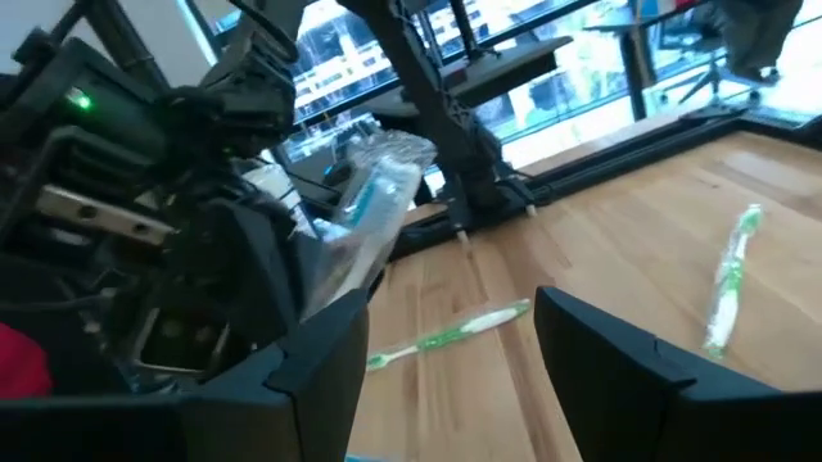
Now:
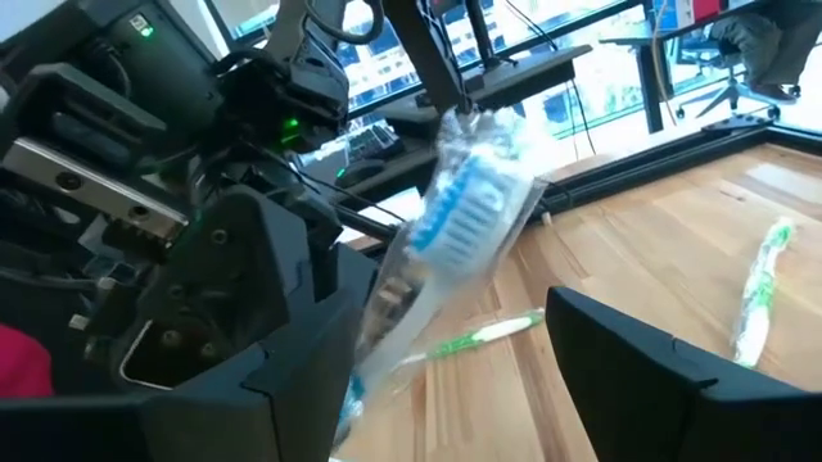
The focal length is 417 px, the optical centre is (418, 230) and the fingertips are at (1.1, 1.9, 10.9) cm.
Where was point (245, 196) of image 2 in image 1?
[221, 206]
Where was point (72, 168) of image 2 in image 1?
[88, 202]
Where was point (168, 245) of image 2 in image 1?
[165, 251]
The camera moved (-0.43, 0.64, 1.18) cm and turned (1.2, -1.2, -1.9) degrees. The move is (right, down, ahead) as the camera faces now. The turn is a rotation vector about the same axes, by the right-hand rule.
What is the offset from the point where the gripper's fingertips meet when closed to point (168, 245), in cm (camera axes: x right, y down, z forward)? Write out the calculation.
Match in image 1: (165, 251)
Lens distortion: small
With the camera's turn undone = (165, 251) rotated by (-1.2, 1.2, 1.9) degrees = (176, 251)
Shift in x = 176 − 168 = 8 px, too small to triangulate
Estimated depth ≈ 14.7 cm
Right of the camera = (x − centre x) × depth ÷ focal length = (168 − 418) × 14.7 ÷ 417 = -8.8 cm
Down from the camera = (y − centre y) × depth ÷ focal length = (245 − 230) × 14.7 ÷ 417 = 0.5 cm
Offset = (right, down, depth) − fingertips = (-8.8, 0.5, 14.7) − (1.1, 1.9, 10.9) = (-9.9, -1.4, 3.8) cm
Would the fingertips close on that exact spot? no
